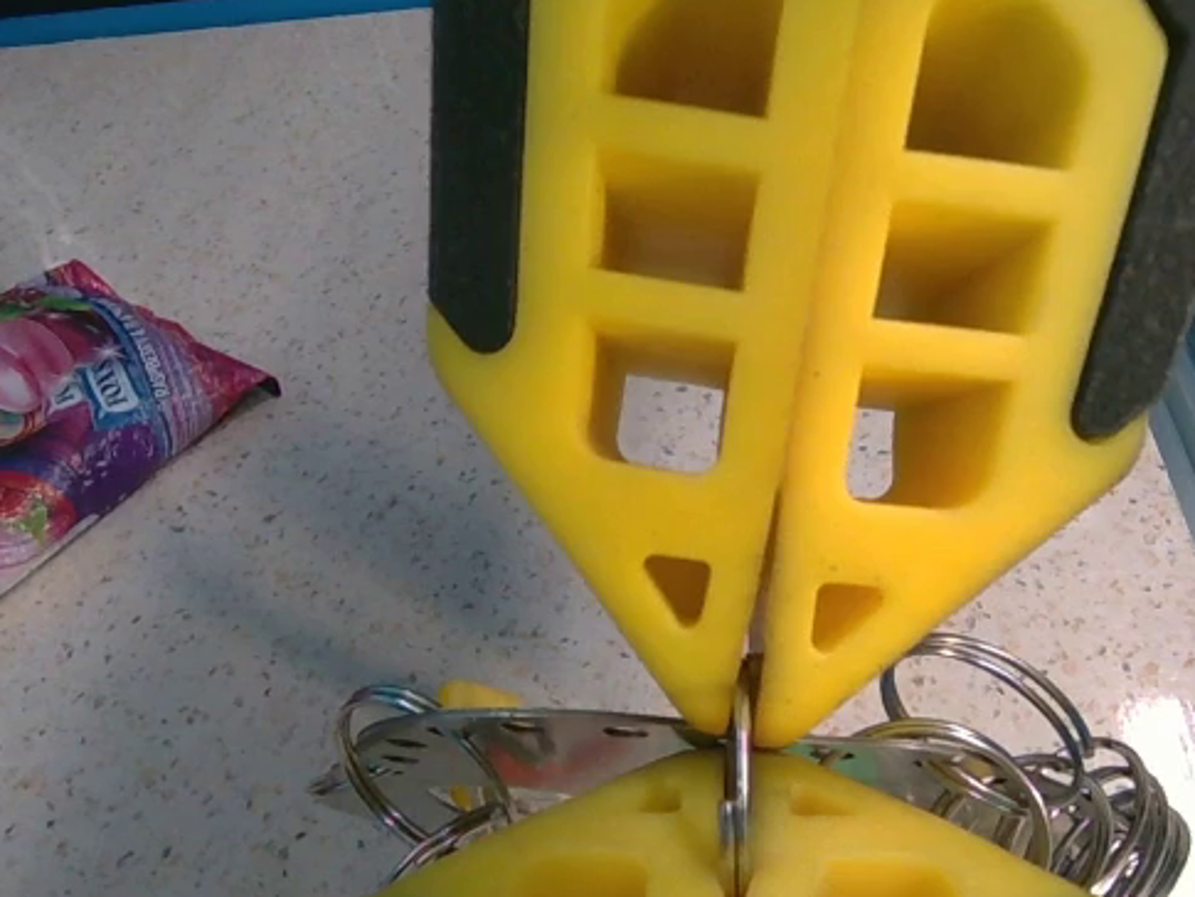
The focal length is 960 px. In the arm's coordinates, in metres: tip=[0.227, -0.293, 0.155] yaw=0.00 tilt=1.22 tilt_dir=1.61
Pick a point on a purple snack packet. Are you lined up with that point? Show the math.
Purple snack packet: at (70, 393)
Going straight down, the gripper lands at: (737, 811)
Gap right in the image ~ -0.241 m
Gap up in the image ~ 0.195 m
Image right, in the arm's axes = (cos(yaw), sin(yaw)) = (cos(0.00), sin(0.00)) = (1.000, 0.000)
Image up, in the arm's axes = (-sin(yaw), cos(yaw)) = (0.000, 1.000)
Move = gap right * image right + gap up * image up = -0.241 * (1.000, 0.000) + 0.195 * (0.000, 1.000) = (-0.241, 0.195) m
Goal = tip + move = (0.227, -0.293) + (-0.241, 0.195) = (-0.014, -0.098) m
Distance to move = sqrt((-0.241)**2 + 0.195**2) = 0.310 m
Lined up (within 0.02 m)? 0.310 >= 0.02, so no
